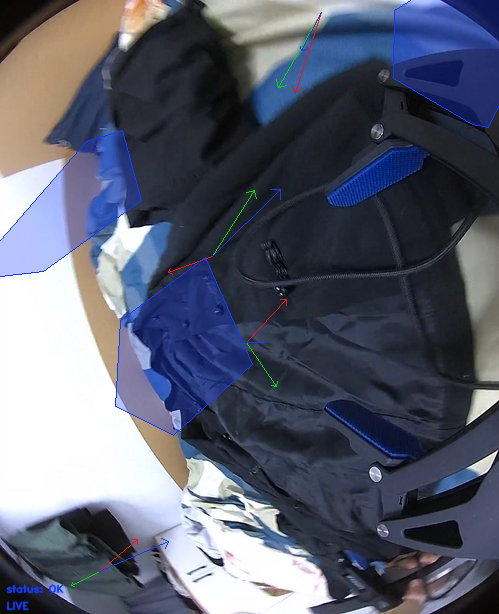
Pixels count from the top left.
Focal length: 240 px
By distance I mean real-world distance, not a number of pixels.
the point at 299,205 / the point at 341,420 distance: 123 millimeters
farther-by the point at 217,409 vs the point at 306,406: 118 millimeters
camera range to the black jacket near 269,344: 230 millimeters
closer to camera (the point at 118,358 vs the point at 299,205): The point at 299,205
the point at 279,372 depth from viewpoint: 222 millimeters
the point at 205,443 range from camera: 508 millimeters
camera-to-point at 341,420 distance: 88 millimeters
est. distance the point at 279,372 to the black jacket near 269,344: 29 millimeters
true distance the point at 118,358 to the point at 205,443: 578 millimeters
